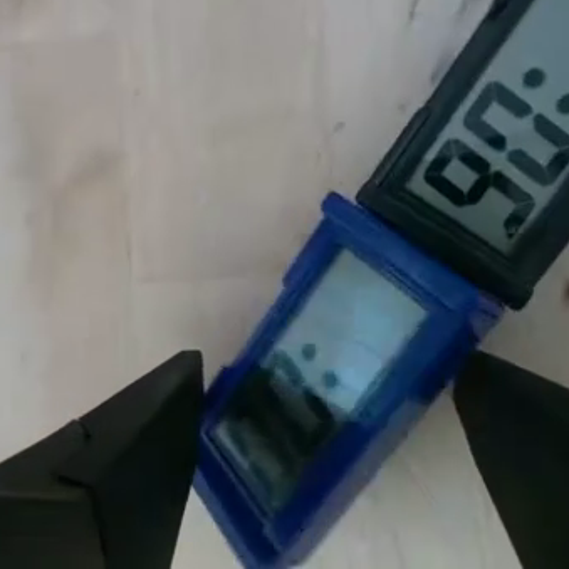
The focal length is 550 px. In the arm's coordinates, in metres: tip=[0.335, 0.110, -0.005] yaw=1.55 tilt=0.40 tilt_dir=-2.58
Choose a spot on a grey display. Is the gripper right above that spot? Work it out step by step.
Grey display: at (561, 125)
Spot straight below the gripper: (328, 367)
Offset right in the picture ≈ 0.040 m
Offset up in the picture ≈ 0.044 m
Picture right, in the arm's axes = (cos(yaw), sin(yaw)) = (cos(1.55), sin(1.55)) = (0.021, 1.000)
Picture up, in the arm's axes = (-sin(yaw), cos(yaw)) = (-1.000, 0.021)
Move = offset right · picture right + offset up · picture up = 0.040 · (0.021, 1.000) + 0.044 · (-1.000, 0.021) = (-0.043, 0.041) m
New position = tip + move = (0.335, 0.110) + (-0.043, 0.041) = (0.292, 0.151) m
Distance to move = √((-0.043)² + 0.041²) = 0.059 m
Lined up (within 0.02 m)? 0.059 ≥ 0.02, so no
